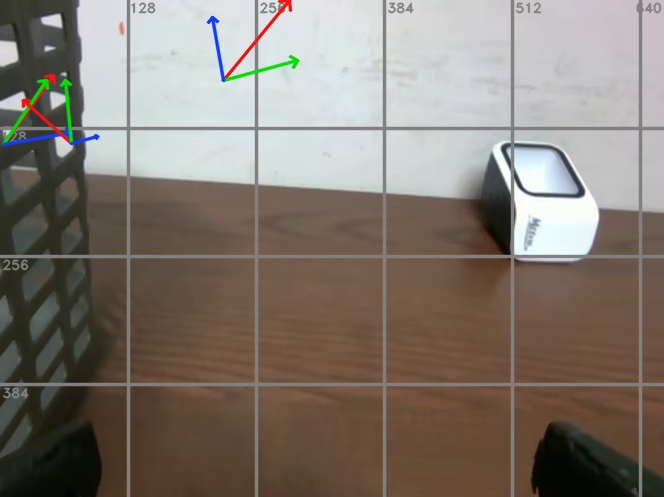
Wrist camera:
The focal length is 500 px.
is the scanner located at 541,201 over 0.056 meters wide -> yep
